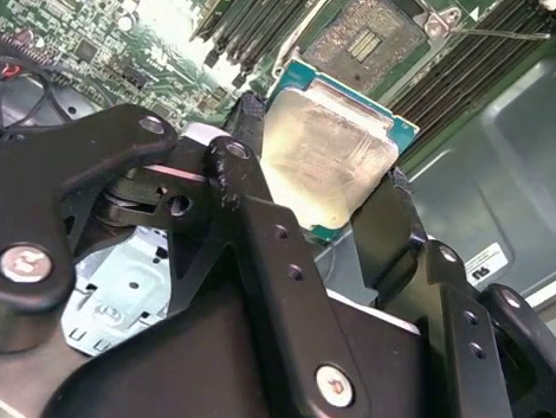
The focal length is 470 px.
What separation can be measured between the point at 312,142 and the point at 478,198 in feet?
0.547

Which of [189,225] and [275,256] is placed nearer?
[275,256]

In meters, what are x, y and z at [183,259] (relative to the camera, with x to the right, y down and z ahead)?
(-0.021, 0.011, 0.108)

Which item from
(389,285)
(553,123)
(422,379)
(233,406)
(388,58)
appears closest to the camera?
(233,406)

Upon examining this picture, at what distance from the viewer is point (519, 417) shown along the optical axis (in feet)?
0.318

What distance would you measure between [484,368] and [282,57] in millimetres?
241

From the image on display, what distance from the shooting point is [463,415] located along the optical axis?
6.9cm

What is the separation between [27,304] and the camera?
0.187 feet

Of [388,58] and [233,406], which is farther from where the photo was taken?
[388,58]

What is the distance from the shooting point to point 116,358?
0.200ft

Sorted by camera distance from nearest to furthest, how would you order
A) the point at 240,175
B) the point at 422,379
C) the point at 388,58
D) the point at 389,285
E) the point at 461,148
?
the point at 422,379
the point at 240,175
the point at 389,285
the point at 388,58
the point at 461,148

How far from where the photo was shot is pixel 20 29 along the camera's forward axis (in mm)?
283

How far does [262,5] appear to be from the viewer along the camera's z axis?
0.267 metres

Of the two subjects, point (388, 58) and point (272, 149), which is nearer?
point (272, 149)

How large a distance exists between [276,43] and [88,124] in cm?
21.1

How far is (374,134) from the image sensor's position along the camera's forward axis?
138mm

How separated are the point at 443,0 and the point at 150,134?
23.0 cm

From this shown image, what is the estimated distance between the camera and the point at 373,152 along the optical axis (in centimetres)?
14.1

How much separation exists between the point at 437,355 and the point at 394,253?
0.046 meters

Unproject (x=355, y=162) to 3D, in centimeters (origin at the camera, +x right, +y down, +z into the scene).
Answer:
(2.4, -1.4, 14.4)

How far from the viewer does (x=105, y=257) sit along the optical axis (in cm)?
29.0

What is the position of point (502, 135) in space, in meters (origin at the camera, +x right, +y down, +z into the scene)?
(0.137, -0.045, 0.282)

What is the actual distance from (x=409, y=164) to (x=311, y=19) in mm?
123
